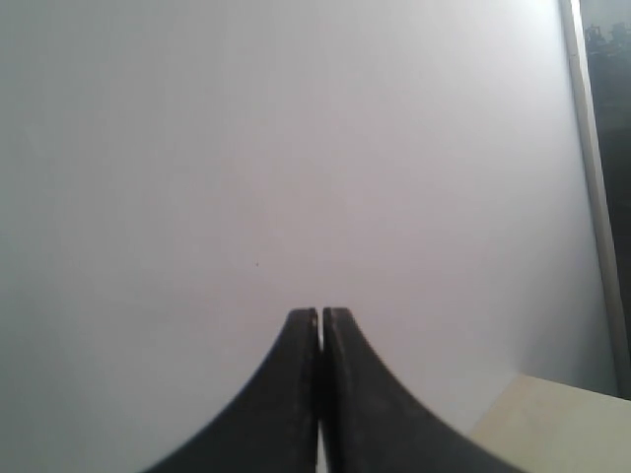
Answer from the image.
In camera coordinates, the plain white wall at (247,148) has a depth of 0.663 metres.
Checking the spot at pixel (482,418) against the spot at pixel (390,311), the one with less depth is the spot at pixel (390,311).
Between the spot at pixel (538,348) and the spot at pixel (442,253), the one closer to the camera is the spot at pixel (442,253).
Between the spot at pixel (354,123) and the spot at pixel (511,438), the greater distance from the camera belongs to the spot at pixel (511,438).
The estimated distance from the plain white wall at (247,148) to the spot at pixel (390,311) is 0.387 metres.
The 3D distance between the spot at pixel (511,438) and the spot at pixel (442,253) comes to 0.381 metres.
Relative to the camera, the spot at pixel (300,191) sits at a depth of 0.719 metres.
